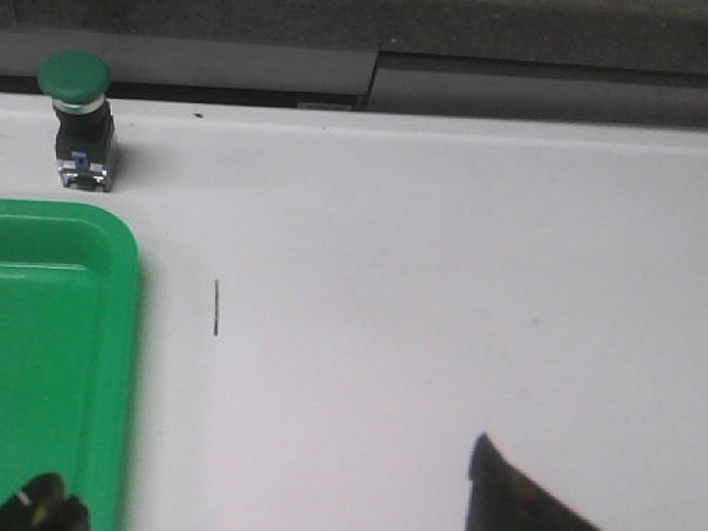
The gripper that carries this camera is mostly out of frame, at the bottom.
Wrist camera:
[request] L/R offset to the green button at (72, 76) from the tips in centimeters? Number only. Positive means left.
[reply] 10.5
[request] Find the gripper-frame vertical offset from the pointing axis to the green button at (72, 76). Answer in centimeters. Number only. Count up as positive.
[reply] 6.2
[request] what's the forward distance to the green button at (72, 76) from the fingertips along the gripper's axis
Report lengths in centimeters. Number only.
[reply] 30.4
